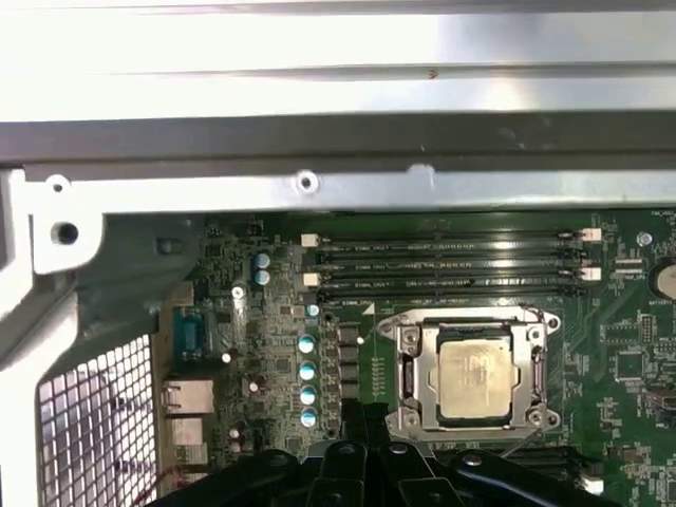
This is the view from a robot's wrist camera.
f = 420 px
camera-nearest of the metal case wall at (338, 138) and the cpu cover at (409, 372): the metal case wall
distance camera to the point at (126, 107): 9.8 inches
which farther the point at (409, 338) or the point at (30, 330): the point at (409, 338)
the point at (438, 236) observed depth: 9.1 inches
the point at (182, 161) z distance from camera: 3.3 inches
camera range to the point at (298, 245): 9.2 inches
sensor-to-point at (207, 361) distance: 9.0 inches
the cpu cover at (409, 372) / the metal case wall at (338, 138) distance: 7.0 inches
